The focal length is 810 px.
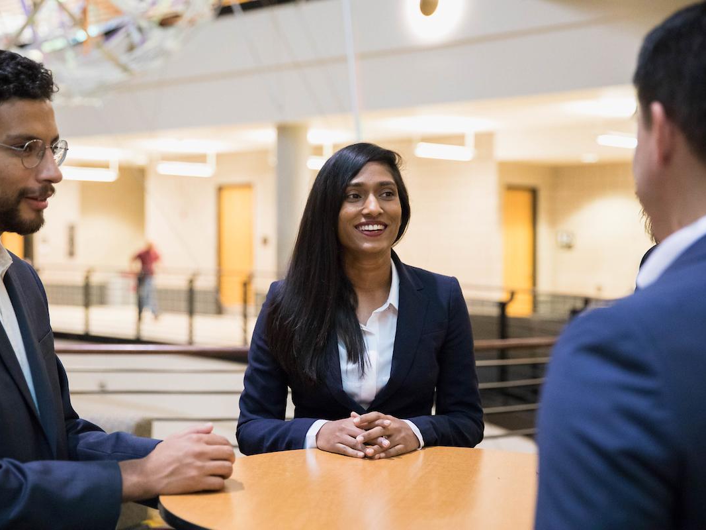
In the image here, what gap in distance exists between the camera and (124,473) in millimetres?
1571

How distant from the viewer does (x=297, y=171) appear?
1154cm

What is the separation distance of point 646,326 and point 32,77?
4.36ft

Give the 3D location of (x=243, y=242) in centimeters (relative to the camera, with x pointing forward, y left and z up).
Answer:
(1642, 222, 46)

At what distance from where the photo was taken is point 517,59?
8.78m

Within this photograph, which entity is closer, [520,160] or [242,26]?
[242,26]

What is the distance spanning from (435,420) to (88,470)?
963mm

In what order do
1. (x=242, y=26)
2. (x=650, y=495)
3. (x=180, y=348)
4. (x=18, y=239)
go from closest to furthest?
(x=650, y=495)
(x=180, y=348)
(x=242, y=26)
(x=18, y=239)

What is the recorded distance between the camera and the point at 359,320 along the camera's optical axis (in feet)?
7.71

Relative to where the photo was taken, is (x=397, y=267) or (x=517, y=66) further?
(x=517, y=66)

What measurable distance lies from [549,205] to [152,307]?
26.2 feet

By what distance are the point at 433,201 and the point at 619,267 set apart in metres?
4.27

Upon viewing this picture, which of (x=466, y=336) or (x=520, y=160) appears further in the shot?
(x=520, y=160)

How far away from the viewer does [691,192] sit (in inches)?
33.7

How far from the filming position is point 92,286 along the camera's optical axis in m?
18.3

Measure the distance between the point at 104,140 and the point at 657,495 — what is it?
49.6 ft

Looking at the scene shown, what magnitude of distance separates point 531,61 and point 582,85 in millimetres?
683

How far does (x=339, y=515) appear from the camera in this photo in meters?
1.49

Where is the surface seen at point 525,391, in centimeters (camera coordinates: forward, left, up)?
(862, -184, -135)

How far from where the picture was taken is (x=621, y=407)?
0.76m

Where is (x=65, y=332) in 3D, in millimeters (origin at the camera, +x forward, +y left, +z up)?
(13731, 4874, -1151)

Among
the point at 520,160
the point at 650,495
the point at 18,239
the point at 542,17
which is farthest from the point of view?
the point at 18,239

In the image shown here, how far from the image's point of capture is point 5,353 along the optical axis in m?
1.56
